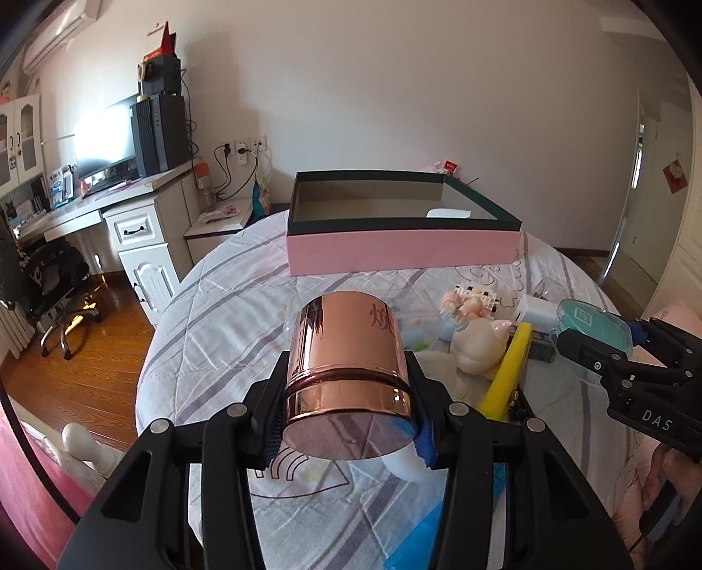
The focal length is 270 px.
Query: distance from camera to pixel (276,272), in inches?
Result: 11.0
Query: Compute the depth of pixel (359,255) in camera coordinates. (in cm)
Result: 27.5
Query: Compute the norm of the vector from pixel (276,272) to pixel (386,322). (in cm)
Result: 19.9
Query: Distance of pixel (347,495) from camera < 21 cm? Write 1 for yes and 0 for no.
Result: 1
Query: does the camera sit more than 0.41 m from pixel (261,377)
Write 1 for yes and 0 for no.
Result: 0
